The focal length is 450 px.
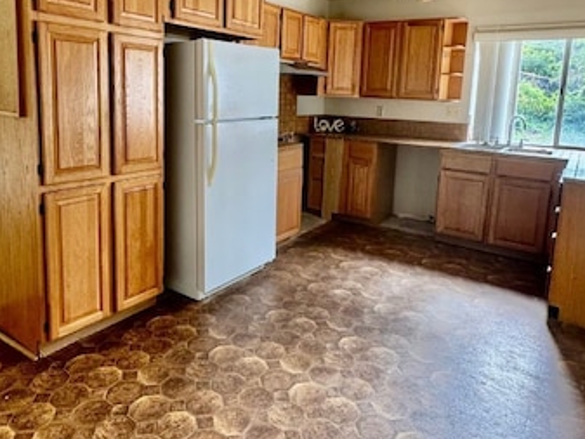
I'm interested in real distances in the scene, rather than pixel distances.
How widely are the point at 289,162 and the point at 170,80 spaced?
160 cm

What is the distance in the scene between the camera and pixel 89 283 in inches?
102

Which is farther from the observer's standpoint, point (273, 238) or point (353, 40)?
point (353, 40)

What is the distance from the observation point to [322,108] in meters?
5.47

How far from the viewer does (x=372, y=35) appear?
4.76 meters

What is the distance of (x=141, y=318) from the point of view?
2946mm

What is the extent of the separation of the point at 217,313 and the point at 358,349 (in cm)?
93

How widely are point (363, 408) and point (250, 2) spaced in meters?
2.81

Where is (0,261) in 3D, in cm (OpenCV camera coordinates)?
(-167, 22, 254)

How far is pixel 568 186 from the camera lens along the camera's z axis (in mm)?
2993

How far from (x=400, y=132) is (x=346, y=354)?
125 inches

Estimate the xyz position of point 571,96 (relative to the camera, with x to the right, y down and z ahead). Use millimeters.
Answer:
(2694, -1225, 4341)

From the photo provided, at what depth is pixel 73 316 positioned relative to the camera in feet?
8.33

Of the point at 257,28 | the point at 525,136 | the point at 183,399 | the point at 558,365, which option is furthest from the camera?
the point at 525,136

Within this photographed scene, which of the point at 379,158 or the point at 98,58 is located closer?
the point at 98,58

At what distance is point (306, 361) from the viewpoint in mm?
2575

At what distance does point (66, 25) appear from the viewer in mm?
2095

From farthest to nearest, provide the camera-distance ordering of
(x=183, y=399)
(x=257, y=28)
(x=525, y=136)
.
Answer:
1. (x=525, y=136)
2. (x=257, y=28)
3. (x=183, y=399)

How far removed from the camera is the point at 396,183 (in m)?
5.35

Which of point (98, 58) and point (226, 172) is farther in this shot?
point (226, 172)

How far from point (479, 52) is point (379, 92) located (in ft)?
3.59

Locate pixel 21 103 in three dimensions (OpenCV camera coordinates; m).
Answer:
(-1.33, -0.58, 2.08)

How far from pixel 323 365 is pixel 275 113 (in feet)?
6.09
